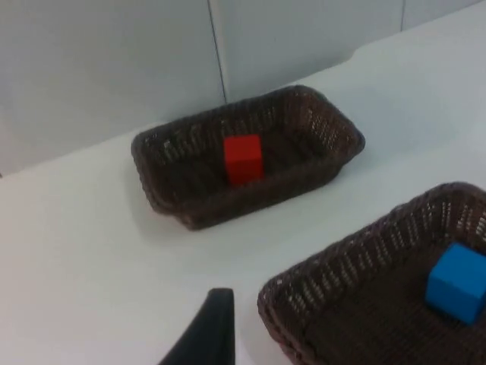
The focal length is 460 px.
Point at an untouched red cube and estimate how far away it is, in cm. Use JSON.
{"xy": [244, 160], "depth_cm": 61.0}
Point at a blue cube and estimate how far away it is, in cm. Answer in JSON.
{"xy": [456, 285], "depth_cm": 44.5}
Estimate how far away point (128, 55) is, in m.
0.728
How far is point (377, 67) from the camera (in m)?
0.873
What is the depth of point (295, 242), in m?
0.585
